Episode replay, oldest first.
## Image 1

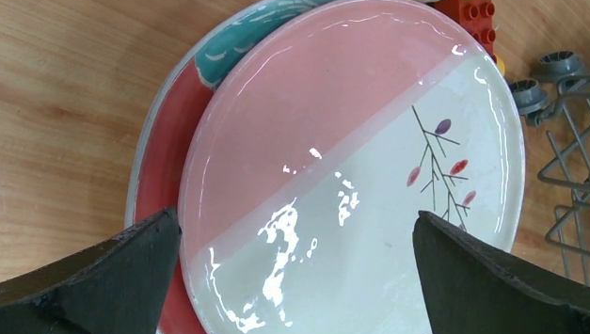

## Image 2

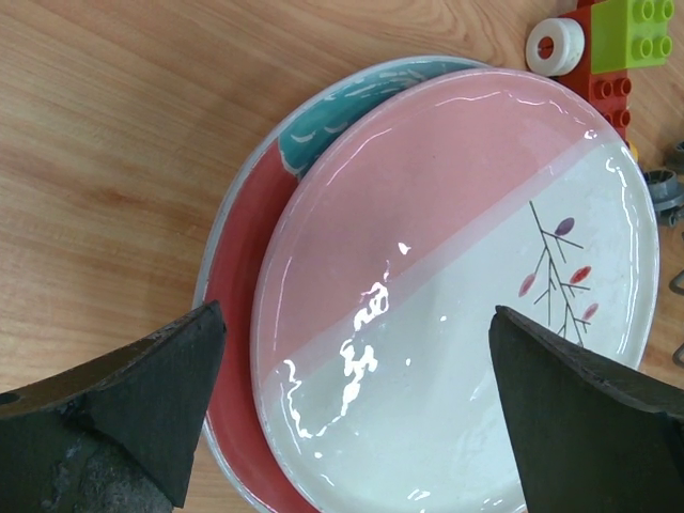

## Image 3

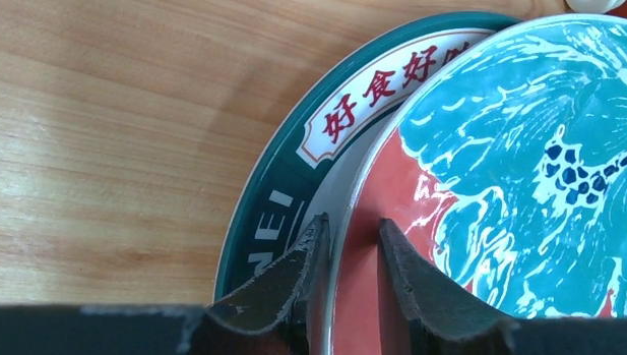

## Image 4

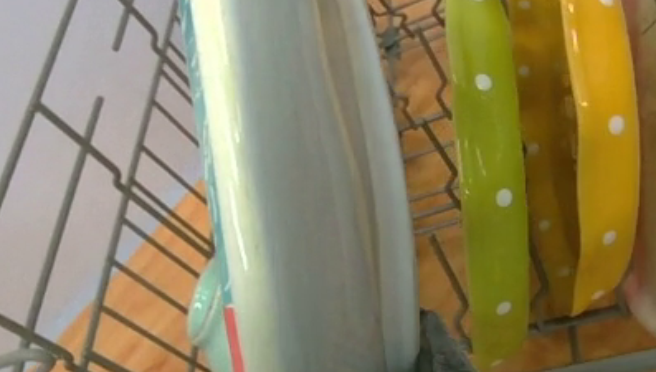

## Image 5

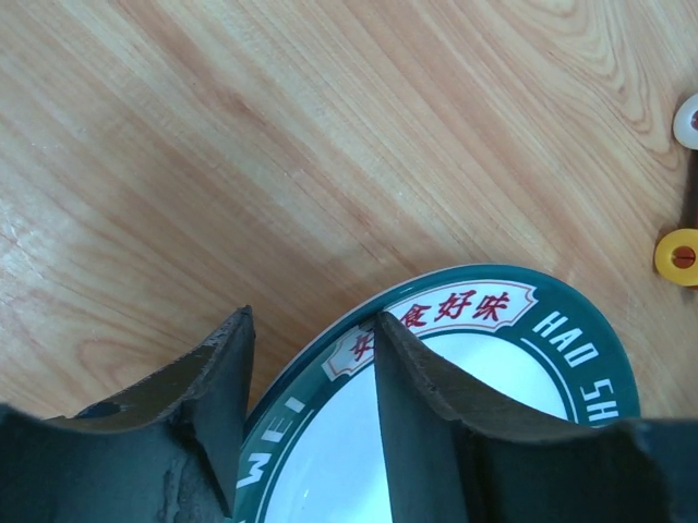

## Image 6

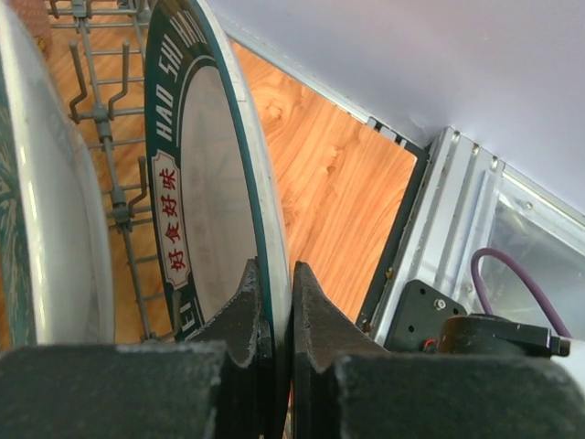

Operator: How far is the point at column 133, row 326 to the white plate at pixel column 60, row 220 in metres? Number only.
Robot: 0.220
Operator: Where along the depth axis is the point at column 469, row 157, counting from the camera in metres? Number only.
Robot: 0.488
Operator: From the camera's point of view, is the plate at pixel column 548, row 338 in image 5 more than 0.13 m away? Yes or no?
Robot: yes
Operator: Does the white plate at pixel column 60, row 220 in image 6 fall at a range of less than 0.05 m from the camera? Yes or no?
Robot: no
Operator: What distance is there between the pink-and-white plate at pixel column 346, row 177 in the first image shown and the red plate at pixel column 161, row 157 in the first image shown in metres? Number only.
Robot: 0.090
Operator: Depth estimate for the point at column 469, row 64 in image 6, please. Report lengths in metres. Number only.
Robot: 0.419
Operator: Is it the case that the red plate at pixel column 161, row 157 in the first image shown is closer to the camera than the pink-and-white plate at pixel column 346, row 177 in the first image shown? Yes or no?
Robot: yes
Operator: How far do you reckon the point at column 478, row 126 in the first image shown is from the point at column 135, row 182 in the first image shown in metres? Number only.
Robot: 0.189
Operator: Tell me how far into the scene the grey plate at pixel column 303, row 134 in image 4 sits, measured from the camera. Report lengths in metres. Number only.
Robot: 0.081
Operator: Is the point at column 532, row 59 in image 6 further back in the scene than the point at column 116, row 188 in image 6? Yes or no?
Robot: yes
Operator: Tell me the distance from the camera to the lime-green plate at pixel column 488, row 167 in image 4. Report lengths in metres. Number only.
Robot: 0.268
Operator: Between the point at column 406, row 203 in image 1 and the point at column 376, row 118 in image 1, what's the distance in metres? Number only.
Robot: 0.051
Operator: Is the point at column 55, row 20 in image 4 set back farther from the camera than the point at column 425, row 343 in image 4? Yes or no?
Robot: yes
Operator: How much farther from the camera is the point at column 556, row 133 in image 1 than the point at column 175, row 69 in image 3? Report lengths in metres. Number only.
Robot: 0.235
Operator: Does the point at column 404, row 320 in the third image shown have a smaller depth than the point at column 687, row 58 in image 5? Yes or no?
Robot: yes
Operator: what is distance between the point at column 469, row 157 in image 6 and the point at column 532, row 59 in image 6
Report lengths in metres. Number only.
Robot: 0.130
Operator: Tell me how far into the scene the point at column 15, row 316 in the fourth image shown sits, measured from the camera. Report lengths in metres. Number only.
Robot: 0.652
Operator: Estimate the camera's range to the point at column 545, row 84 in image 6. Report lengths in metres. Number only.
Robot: 0.402
